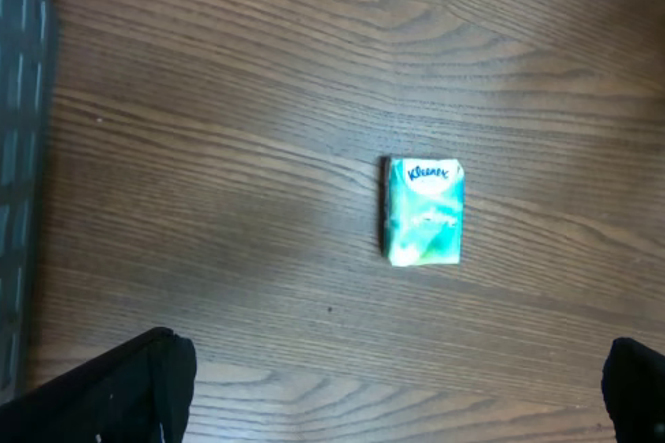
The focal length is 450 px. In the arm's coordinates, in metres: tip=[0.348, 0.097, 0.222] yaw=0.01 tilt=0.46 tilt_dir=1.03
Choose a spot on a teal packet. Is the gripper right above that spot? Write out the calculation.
Teal packet: at (423, 181)
Going straight down, the gripper lands at: (313, 222)
Gap right in the image ≈ 0.073 m
Gap up in the image ≈ 0.030 m
Image right, in the arm's axes = (cos(yaw), sin(yaw)) = (cos(0.01), sin(0.01)) = (1.000, 0.010)
Image up, in the arm's axes = (-sin(yaw), cos(yaw)) = (-0.010, 1.000)
Move = gap right · image right + gap up · image up = 0.073 · (1.000, 0.010) + 0.030 · (-0.010, 1.000) = (0.073, 0.031) m
Goal = tip + move = (0.348, 0.097) + (0.073, 0.031) = (0.421, 0.128) m
Length of the move = √(0.073² + 0.031²) = 0.079 m
Lined up (within 0.02 m)? 0.079 ≥ 0.02, so no
